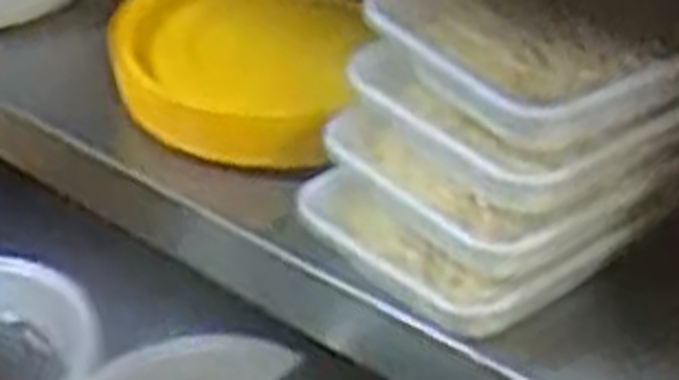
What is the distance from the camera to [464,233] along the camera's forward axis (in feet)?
1.98

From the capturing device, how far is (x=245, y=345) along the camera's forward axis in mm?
910

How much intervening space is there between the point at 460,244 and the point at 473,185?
24 mm

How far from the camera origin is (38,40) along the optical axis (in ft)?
2.94

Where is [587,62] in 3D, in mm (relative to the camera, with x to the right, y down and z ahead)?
(90, -46, 576)

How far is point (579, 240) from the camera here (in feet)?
2.04

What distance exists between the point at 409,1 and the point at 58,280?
460 millimetres

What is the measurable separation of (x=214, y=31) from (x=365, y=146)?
191 mm

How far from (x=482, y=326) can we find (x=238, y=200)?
0.549 feet

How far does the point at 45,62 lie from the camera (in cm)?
88.9

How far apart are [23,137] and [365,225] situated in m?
0.30

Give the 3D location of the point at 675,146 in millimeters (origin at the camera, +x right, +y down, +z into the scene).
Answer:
(131, -17, 620)

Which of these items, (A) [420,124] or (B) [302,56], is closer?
(A) [420,124]

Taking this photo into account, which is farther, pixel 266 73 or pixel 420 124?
pixel 266 73

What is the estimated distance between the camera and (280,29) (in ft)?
2.71

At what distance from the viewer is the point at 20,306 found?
3.348ft

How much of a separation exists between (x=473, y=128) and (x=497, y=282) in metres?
0.06

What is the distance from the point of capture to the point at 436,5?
0.62 meters

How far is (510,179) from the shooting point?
1.948 feet

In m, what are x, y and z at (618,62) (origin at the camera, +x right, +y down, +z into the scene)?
(0.101, -0.046, 0.573)
